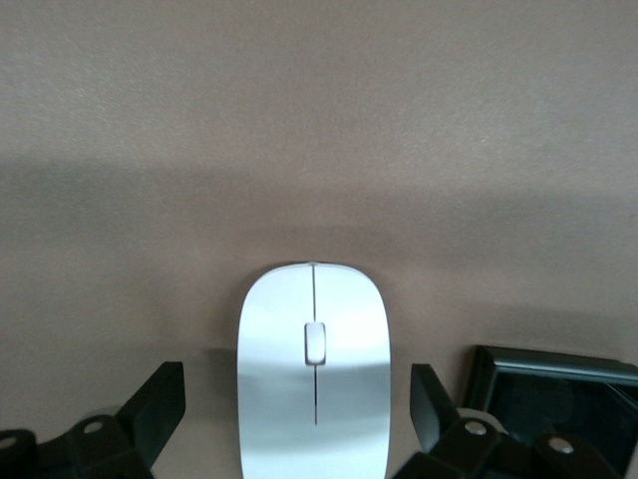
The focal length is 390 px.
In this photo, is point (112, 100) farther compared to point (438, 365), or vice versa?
point (438, 365)

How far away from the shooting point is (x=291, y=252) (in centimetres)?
15.0

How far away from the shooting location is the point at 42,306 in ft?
0.484

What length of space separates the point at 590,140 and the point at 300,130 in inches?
4.43

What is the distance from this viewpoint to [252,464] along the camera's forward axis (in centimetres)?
13.9

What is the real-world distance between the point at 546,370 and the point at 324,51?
5.81 inches

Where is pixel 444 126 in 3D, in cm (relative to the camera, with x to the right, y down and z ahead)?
(4.6, -4.4, 14.5)

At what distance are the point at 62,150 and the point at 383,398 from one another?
145 millimetres

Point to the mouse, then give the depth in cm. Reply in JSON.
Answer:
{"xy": [313, 385], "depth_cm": 13.3}

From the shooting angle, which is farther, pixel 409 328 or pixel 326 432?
pixel 409 328

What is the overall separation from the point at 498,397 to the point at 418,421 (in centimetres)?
3.6

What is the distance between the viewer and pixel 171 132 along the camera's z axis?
0.139 m

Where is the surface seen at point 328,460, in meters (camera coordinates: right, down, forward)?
(0.002, 0.078, 0.138)

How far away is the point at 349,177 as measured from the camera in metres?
0.146

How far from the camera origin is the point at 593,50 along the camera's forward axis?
14.3cm

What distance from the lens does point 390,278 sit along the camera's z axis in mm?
154

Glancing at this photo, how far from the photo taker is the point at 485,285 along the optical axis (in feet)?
0.515

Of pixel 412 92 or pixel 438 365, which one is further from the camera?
pixel 438 365
